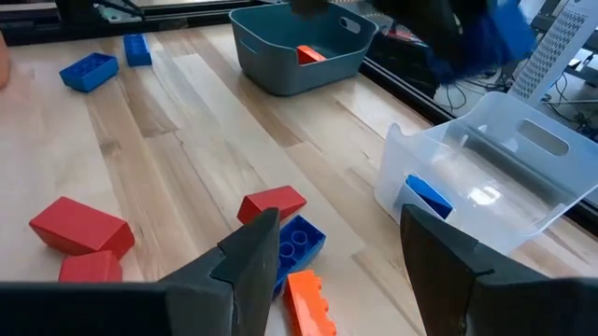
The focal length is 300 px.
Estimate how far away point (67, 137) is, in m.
0.326
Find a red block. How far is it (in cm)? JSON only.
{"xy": [78, 230], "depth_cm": 21.9}
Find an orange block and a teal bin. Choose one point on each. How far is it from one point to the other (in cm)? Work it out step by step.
Orange block: pixel (306, 303), depth ~ 20.1 cm
Teal bin: pixel (271, 31), depth ~ 49.6 cm
Difference across the image ~ 32.1 cm
Depth difference = 49.6 - 20.1 = 29.5 cm
Straight-line distance = sqrt(difference across the image**2 + depth difference**2) = sqrt(32.1**2 + 29.5**2) = 43.6 cm
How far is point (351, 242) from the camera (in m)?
0.277
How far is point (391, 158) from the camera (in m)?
0.278
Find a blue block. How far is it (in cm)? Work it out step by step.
Pixel: (135, 45)
Opposite edges: (125, 52), (147, 48)
Span in pixels = sqrt((147 - 125)**2 + (52 - 48)**2) = 22 px
Actual span ~ 3.1 cm
Depth = focal length * actual span / span in pixels = 300 * 3.1 / 22 = 42.3 cm
